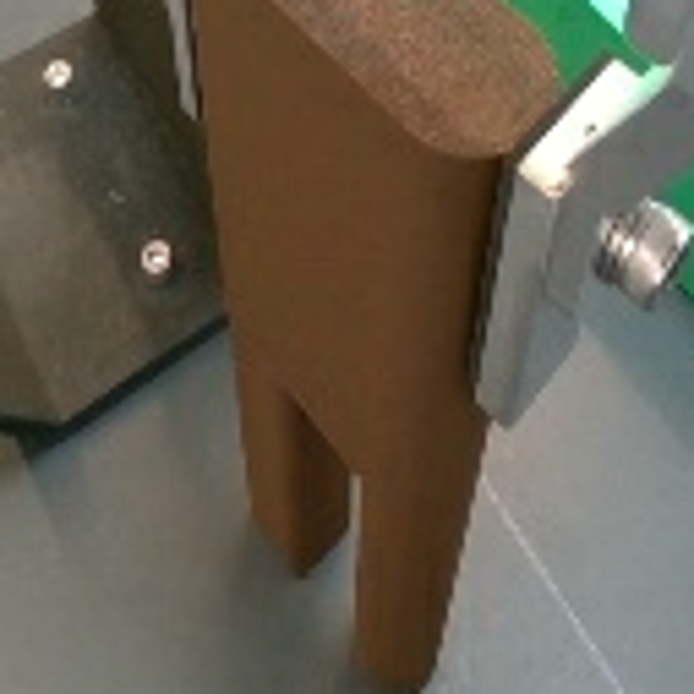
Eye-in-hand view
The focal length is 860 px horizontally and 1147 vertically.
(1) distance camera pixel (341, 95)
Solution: Its depth is about 11.8 centimeters.
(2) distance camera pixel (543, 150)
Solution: Its depth is about 10.7 centimeters.
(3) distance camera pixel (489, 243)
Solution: Its depth is about 11.9 centimeters.
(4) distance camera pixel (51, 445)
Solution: Its depth is about 25.6 centimeters.
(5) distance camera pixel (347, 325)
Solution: Its depth is about 14.6 centimeters.
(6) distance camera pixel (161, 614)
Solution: Its depth is about 23.6 centimeters.
